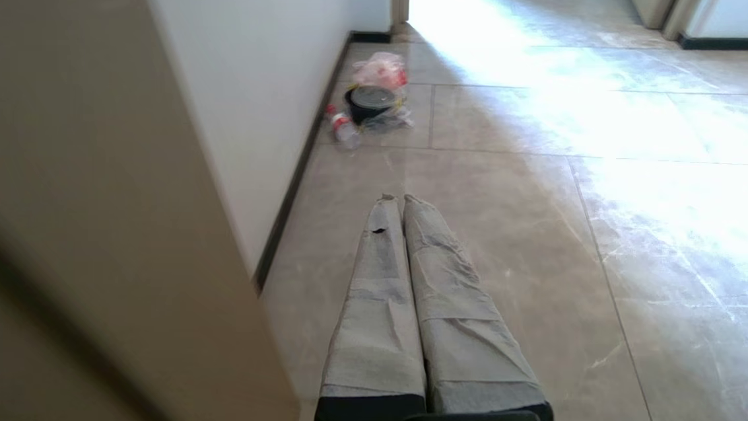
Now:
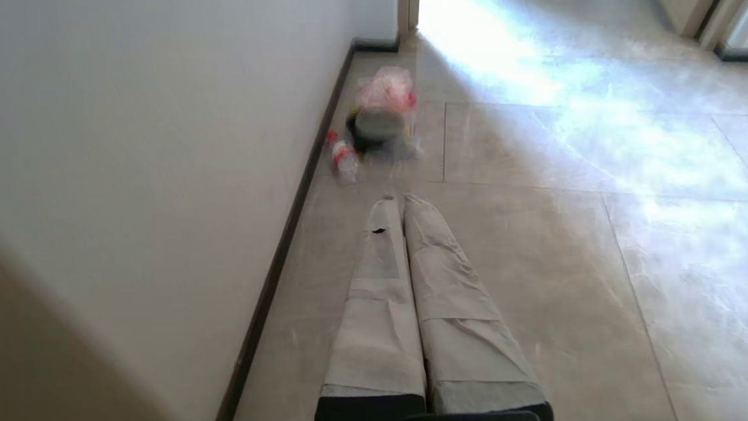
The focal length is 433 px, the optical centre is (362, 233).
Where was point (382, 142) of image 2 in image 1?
[376, 114]
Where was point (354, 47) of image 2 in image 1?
[351, 38]
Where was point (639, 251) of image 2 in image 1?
[598, 200]
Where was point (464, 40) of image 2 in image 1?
[451, 32]
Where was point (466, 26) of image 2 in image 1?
[454, 21]
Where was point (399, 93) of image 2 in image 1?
[391, 74]
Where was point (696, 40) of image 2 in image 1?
[660, 31]
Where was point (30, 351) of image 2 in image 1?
[176, 106]
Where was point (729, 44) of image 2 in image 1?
[688, 34]
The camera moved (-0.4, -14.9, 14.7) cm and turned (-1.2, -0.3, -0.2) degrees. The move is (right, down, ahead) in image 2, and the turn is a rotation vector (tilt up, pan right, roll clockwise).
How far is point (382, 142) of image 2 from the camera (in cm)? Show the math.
Same point in image 1: (376, 114)
Lens distortion: small
With the camera's turn undone = (376, 114) rotated by (1.2, 0.3, 0.2) degrees = (379, 104)
Disparity in y = 104 - 142 = -38 px
Pixels from centre = 104 - 233 = -129 px
Depth = (focal length × move down - pixels from centre × move ahead) / disparity = (433 × (-14.9) - (-129) × 14.7) / (-38) = (-6451.7 - (-1896.3)) / (-38) = -4555.4 / (-38) = 119.9 cm
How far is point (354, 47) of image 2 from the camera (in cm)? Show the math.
Same point in image 1: (351, 38)
Lens distortion: small
With the camera's turn undone = (351, 38) rotated by (1.2, 0.3, 0.2) degrees = (354, 27)
Disparity in y = 27 - 47 = -20 px
Pixels from centre = 27 - 233 = -206 px
Depth = (focal length × move down - pixels from centre × move ahead) / disparity = (433 × (-14.9) - (-206) × 14.7) / (-20) = (-6451.7 - (-3028.2)) / (-20) = -3423.5 / (-20) = 171.2 cm
